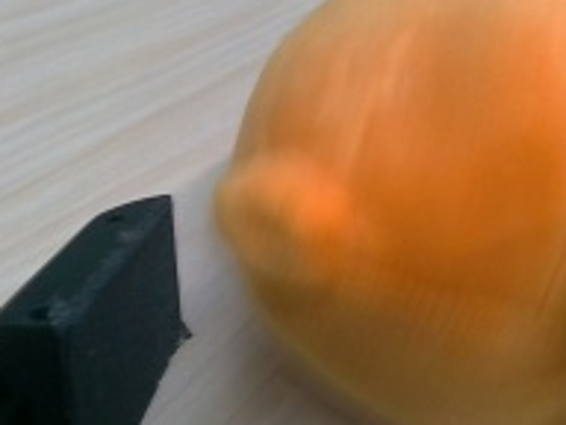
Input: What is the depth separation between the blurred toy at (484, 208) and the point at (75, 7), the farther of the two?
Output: 17.7 cm
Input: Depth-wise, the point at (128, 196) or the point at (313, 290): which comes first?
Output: the point at (313, 290)
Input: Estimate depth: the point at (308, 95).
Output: 10.8 cm
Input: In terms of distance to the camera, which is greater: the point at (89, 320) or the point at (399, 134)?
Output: the point at (399, 134)
